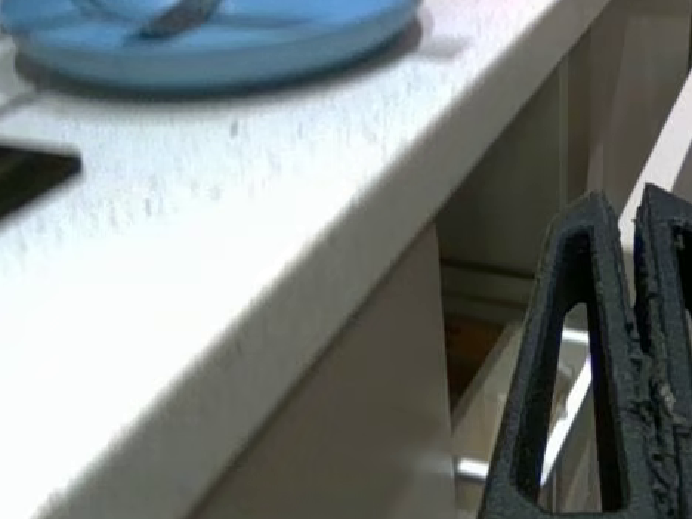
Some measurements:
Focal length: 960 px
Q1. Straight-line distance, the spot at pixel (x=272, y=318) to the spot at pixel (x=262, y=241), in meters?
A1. 0.030

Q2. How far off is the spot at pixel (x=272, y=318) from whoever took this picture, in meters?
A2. 0.289

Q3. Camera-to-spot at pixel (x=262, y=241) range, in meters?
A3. 0.308

